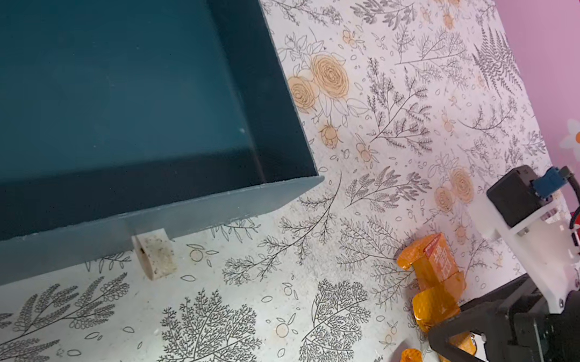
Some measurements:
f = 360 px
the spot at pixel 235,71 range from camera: 26.6 cm
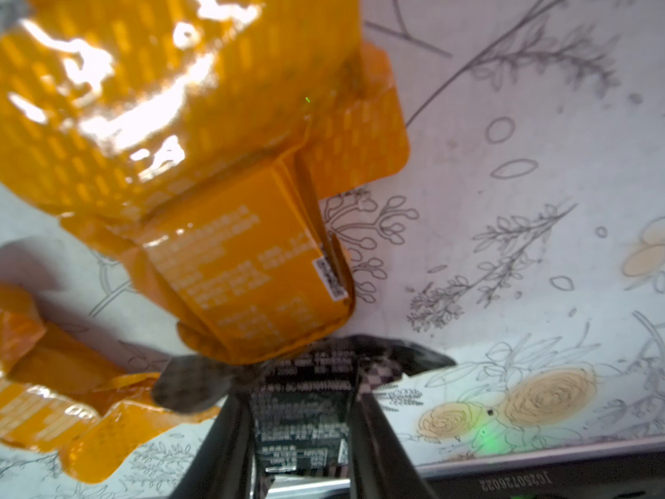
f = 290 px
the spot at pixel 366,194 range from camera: 7.3 cm
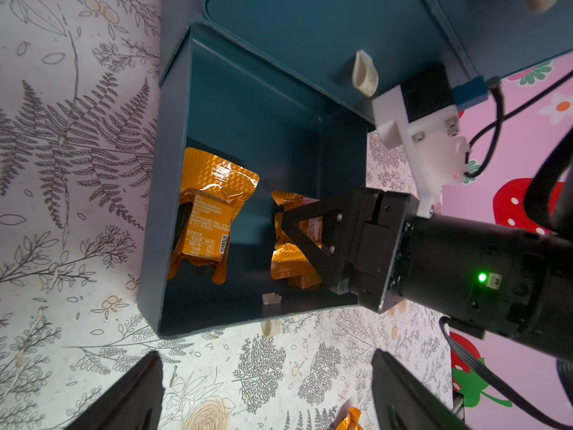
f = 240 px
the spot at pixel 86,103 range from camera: 14.5 cm
